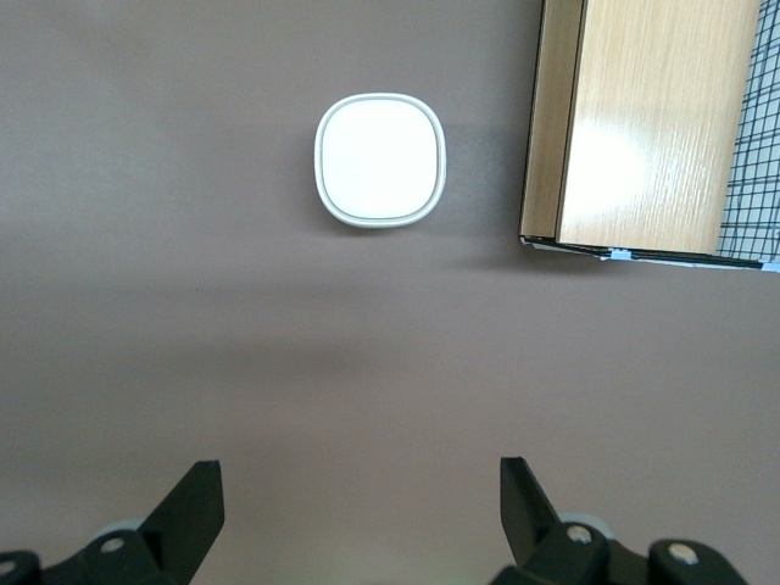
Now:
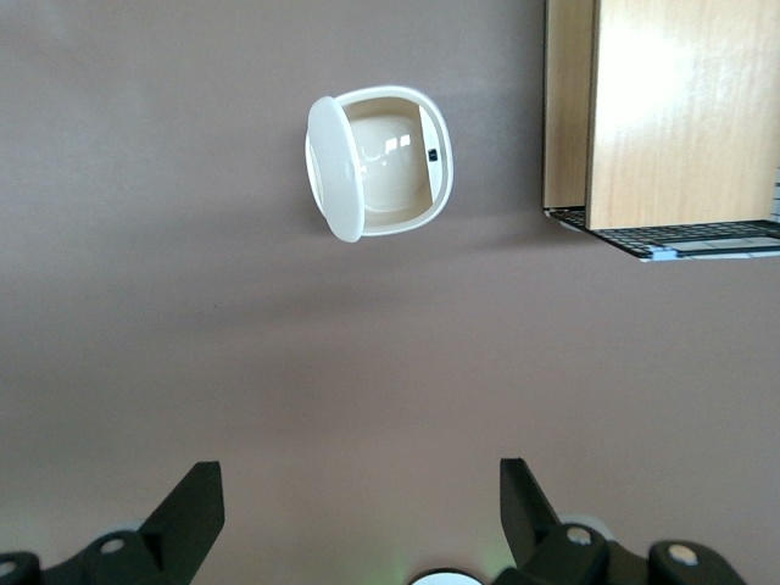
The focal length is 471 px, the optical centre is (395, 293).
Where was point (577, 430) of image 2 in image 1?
[532, 457]
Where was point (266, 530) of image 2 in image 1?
hidden
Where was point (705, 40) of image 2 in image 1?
[665, 94]
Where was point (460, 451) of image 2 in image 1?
[416, 467]
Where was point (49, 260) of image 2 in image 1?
[40, 222]
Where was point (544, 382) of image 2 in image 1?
[505, 404]
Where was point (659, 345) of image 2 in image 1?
[615, 380]
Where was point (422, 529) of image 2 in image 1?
[368, 548]
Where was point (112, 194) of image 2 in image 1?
[118, 168]
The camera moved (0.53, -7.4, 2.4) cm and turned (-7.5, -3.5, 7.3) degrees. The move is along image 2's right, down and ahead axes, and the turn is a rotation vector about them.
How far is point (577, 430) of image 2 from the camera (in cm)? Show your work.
Match in image 1: (532, 457)
Lens distortion: small
With the camera's turn undone = (532, 457) rotated by (7.5, 3.5, -7.3) degrees = (574, 373)
Disparity in y = 373 - 430 = -57 px
Pixels from centre = 373 - 293 = 80 px
Depth = (focal length * move down - pixels from centre * move ahead) / disparity = (471 * (-7.4) - 80 * 2.4) / (-57) = (-3485.4 - 192) / (-57) = -3677.4 / (-57) = 64.5 cm
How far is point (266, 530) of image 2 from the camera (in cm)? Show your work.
Match in image 1: hidden, so can't triangulate
Depth: about 71.4 cm
